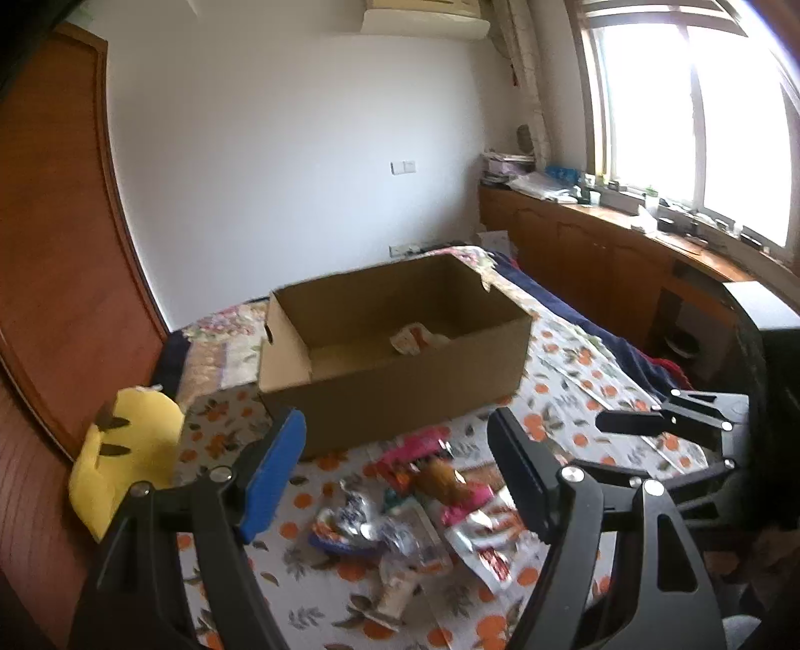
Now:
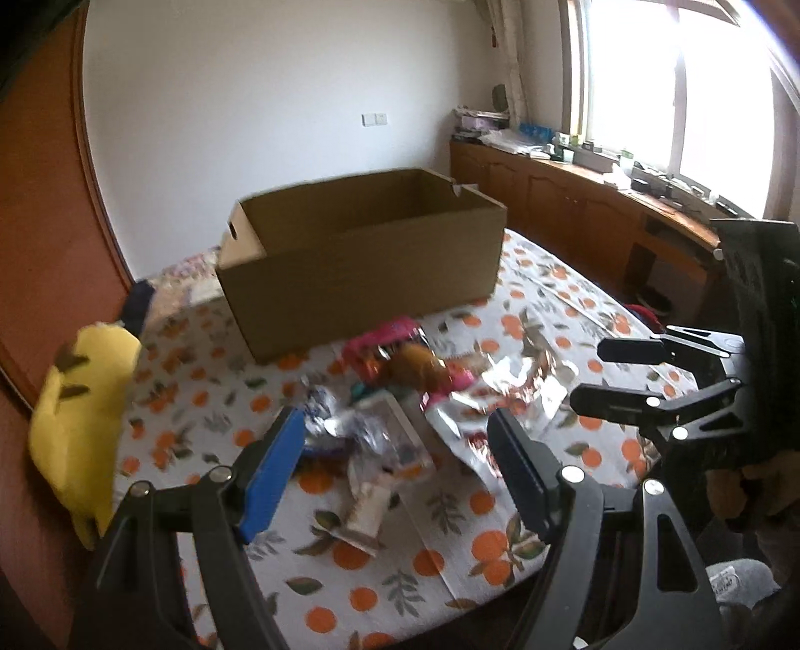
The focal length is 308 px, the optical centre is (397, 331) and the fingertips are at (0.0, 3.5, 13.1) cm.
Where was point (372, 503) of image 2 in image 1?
[398, 593]
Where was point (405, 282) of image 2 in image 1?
[435, 395]
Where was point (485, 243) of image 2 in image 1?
[511, 352]
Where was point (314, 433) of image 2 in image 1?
[351, 534]
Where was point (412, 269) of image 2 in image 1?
[442, 384]
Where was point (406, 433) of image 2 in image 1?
[430, 536]
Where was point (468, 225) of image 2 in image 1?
[495, 340]
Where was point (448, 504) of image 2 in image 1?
[460, 593]
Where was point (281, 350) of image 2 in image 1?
[321, 452]
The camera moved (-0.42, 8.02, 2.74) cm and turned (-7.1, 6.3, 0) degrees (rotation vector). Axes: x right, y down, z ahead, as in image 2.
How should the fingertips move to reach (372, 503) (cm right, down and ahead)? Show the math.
Same point in image 1: (398, 593)
Lens distortion: too large to triangulate
Estimated depth ≈ 19.0 cm
Right of the camera ≈ -1.8 cm
Down from the camera ≈ 12.0 cm
From the fingertips = (right, down, depth) - fingertips = (-1.8, 12.0, 19.0) - (0.0, 3.5, 13.1) = (-1.8, 8.5, 5.9) cm
Between the fingers? no
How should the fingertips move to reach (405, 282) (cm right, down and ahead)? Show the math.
Same point in image 1: (435, 395)
Lens distortion: small
Without the rotation = (435, 395) rotated by (7.1, -6.3, 0) degrees = (401, 356)
Parallax in y = 356 - 282 = 74 px
Pixels from centre = 356 - 331 = 25 px
Depth = (focal length · move down - pixels from centre · move ahead) / parallax = (308 · 8.02 - 25 · 2.74) / 74 = (2470.16 - 68.5) / 74 = 2401.66 / 74 = 32.5 cm
Right of the camera = (x - centre x) · depth / focal length = (405 - 397) · 32.5 / 308 = 0.8 cm
Down from the camera = (y - centre y) · depth / focal length = (282 - 331) · 32.5 / 308 = -5.2 cm
From the fingertips = (right, down, depth) - fingertips = (0.8, -5.2, 32.5) - (0.0, 3.5, 13.1) = (0.8, -8.7, 19.4) cm
Between the fingers? no
